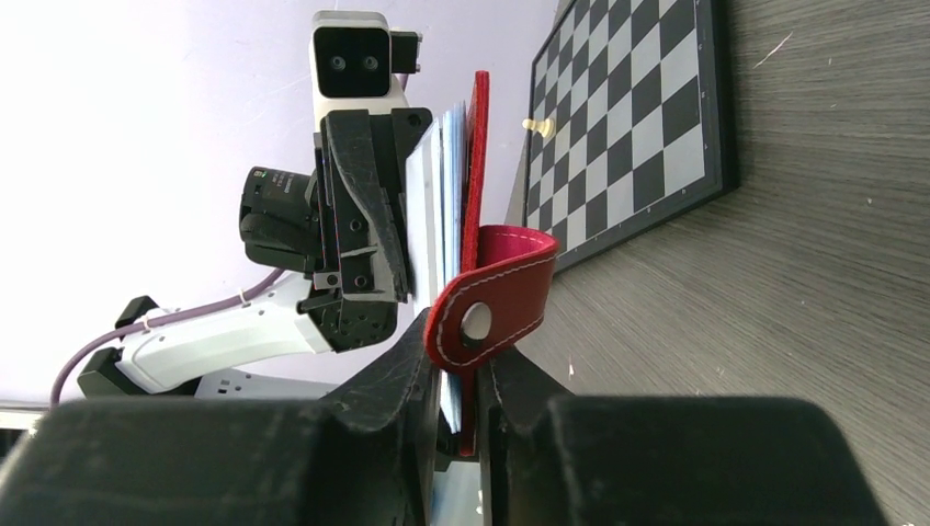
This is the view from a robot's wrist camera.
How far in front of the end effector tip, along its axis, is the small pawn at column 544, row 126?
Around 37.1 centimetres
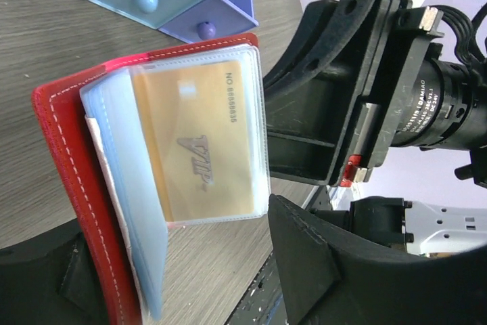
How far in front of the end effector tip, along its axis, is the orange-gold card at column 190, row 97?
Around 1.2 centimetres
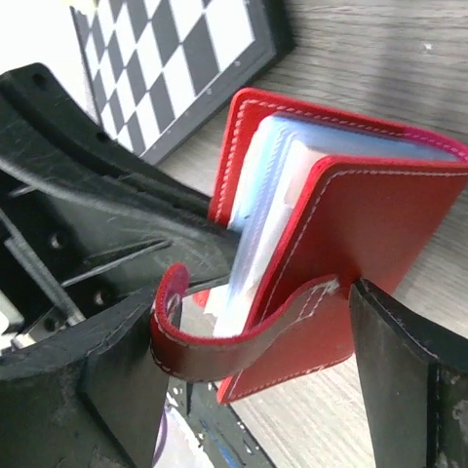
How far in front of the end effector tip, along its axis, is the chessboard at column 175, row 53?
Around 17.9 centimetres
